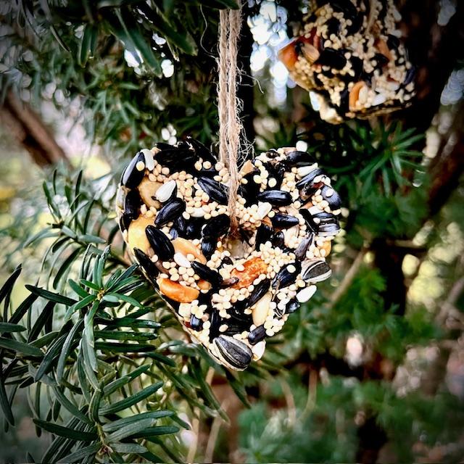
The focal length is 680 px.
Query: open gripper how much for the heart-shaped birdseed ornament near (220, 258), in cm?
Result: Around 7.0 centimetres.
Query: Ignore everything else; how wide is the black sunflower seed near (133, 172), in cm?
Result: Around 0.6 centimetres.
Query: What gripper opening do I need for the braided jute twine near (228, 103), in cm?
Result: Around 0.7 centimetres.
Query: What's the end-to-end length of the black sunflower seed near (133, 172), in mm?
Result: Around 11 millimetres.
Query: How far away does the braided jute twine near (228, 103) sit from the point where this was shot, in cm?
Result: Around 20.5 centimetres.
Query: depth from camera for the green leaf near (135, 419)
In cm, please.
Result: Around 20.5 centimetres.
